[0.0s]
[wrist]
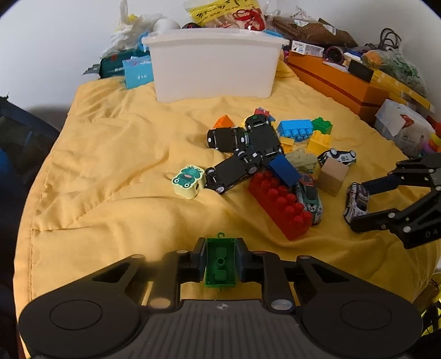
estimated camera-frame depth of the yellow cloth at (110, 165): 233 millimetres
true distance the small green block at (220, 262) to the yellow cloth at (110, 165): 189 millimetres
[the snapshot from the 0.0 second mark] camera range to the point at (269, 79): 369 millimetres
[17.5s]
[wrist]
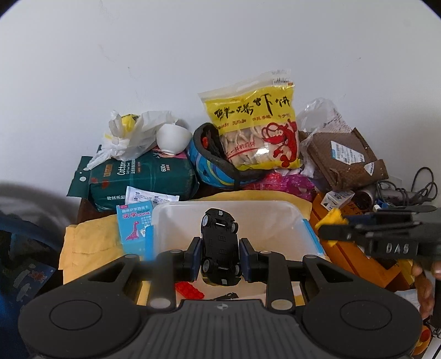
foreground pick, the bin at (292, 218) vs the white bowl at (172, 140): The bin
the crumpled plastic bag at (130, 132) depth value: 410 millimetres
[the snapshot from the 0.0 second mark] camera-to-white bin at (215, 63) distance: 318 millimetres
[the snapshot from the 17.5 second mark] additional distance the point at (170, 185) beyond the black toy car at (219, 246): 351 millimetres
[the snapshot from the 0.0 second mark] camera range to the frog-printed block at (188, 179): 199 millimetres
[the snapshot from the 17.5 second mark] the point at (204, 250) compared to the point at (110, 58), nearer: The point at (204, 250)
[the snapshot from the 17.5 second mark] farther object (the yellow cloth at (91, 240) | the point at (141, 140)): The point at (141, 140)
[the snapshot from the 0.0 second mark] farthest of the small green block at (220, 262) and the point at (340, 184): The point at (340, 184)
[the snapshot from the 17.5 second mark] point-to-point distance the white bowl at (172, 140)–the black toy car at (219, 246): 423 millimetres
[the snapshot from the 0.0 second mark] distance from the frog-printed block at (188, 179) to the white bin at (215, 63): 255 millimetres
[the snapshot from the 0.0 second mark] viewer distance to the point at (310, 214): 172 millimetres
